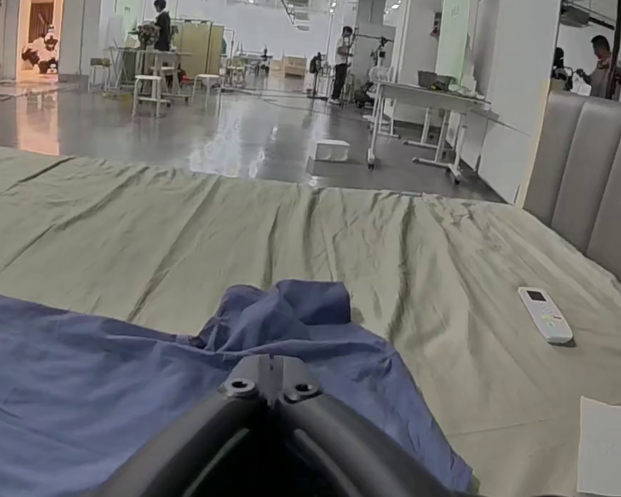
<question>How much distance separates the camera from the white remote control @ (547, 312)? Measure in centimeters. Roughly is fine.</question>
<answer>Maybe 57 cm.</answer>
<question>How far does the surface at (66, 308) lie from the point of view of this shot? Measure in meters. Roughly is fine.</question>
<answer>It's 0.44 m away.</answer>
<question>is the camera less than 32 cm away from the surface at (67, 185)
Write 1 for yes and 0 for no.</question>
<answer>0</answer>
